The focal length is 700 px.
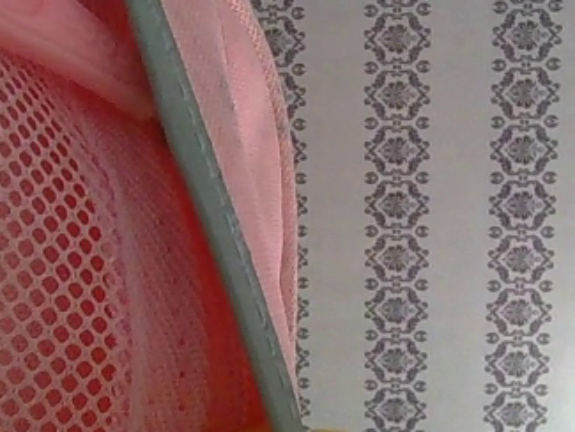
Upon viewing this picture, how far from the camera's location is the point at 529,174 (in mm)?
742

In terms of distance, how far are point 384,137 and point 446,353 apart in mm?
253

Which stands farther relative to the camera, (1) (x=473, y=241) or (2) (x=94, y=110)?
(1) (x=473, y=241)

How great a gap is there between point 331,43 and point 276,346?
2.301 feet

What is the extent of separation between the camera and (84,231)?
3.69 inches

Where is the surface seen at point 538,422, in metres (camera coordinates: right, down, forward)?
(0.285, 0.234, 0.784)

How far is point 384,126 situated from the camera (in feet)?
2.48

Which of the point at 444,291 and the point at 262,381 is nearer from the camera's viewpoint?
the point at 262,381

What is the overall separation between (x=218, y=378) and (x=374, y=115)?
2.232 feet

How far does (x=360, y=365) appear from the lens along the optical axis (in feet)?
2.63

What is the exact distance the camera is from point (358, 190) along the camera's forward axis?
2.530ft

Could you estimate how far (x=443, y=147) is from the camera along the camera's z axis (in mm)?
751

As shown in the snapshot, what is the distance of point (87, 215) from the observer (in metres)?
0.09

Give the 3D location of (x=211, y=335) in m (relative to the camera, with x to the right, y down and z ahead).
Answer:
(-0.011, 0.017, 0.097)

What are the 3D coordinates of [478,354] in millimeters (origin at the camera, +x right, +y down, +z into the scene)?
(215, 156, 781)

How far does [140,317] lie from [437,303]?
2.339 ft

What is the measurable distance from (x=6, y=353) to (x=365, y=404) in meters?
0.76

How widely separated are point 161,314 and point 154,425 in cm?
1.5

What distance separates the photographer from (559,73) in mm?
722

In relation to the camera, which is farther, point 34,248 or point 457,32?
point 457,32

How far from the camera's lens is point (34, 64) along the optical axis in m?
0.09
